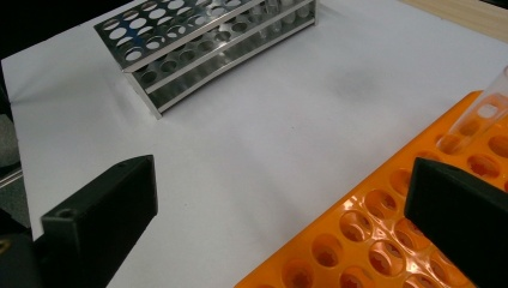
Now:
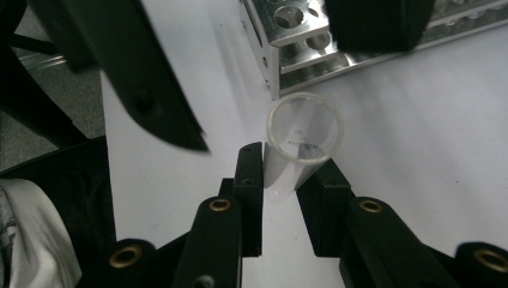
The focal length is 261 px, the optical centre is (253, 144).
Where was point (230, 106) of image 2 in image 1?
[126, 133]
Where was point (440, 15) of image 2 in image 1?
[244, 31]
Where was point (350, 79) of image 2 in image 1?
[211, 89]
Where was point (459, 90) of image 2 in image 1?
[283, 73]
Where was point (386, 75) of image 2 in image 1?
[234, 79]
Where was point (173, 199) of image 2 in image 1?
hidden
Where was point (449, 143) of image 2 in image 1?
[283, 106]
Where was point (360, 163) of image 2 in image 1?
[225, 138]
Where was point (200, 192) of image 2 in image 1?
hidden
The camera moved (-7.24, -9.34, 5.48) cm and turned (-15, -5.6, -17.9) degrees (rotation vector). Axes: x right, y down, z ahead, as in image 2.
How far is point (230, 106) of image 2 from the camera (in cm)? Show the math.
In image 1: (126, 133)
Lens distortion: small
With the camera's turn undone = (126, 133) rotated by (15, 5.6, 17.9) degrees = (169, 29)
Shift in y = 29 - 106 = -77 px
Pixels from centre = 29 - 144 = -115 px
Depth = (focal length * move down - pixels from centre * move ahead) / shift = (261 * (-9.34) - (-115) * 5.48) / (-77) = (-2437.74 - (-630.2)) / (-77) = -1807.54 / (-77) = 23.5 cm
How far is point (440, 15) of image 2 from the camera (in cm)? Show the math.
In image 1: (244, 31)
Lens distortion: small
With the camera's turn undone = (244, 31) rotated by (15, 5.6, 17.9) degrees = (323, -56)
Shift in x = 323 - 440 = -117 px
Pixels from centre = 323 - 253 = 70 px
Depth = (focal length * move right - pixels from centre * move ahead) / shift = (261 * (-7.24) - 70 * 5.48) / (-117) = (-1889.64 - 383.6) / (-117) = -2273.24 / (-117) = 19.4 cm
